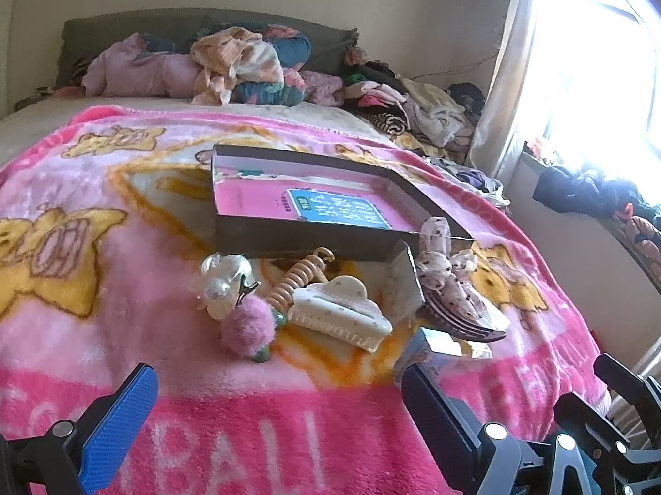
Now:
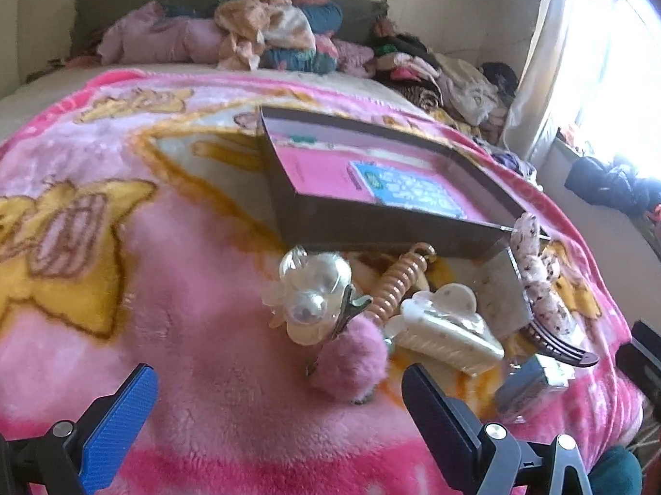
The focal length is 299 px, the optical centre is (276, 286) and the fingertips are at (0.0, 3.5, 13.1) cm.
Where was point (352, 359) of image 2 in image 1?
[241, 321]
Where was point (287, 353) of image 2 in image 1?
[208, 326]
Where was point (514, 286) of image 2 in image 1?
[409, 277]
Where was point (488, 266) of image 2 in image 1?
[392, 264]
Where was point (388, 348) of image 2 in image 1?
[277, 320]
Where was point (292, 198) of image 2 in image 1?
[216, 219]
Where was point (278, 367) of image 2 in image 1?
[200, 334]
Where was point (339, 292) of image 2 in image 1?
[238, 279]
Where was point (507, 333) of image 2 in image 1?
[405, 316]
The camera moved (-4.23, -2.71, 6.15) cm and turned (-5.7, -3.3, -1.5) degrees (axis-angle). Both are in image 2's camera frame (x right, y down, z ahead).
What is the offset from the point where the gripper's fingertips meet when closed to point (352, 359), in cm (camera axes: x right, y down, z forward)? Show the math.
Same point in image 1: (241, 321)
Lens distortion: small
Without the rotation = (241, 321) rotated by (5.7, 3.3, 1.5) degrees = (258, 290)
Disparity in x = 258 - 352 = -94 px
Pixels from centre = 258 - 276 = -18 px
Depth = (focal length * move right - pixels from centre * move ahead) / disparity = (299 * (-4.23) - (-18) * 6.15) / (-94) = (-1264.77 - (-110.7)) / (-94) = -1154.07 / (-94) = 12.3 cm
Right of the camera ~ 3.2 cm
Down from the camera ~ 3.1 cm
From the fingertips = (right, down, depth) - fingertips = (3.2, 3.1, 12.3) - (0.0, 3.5, 13.1) = (3.2, -0.4, -0.8) cm
Between the fingers? maybe
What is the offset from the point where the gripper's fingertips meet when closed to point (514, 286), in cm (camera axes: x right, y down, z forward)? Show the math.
Same point in image 1: (409, 277)
Lens distortion: too large to triangulate
Depth by eye ~ 16.1 cm
Right of the camera ~ 16.6 cm
Down from the camera ~ 0.0 cm
From the fingertips = (right, down, depth) - fingertips = (16.6, 0.0, 16.1) - (0.0, 3.5, 13.1) = (16.6, -3.5, 3.0) cm
Between the fingers? no
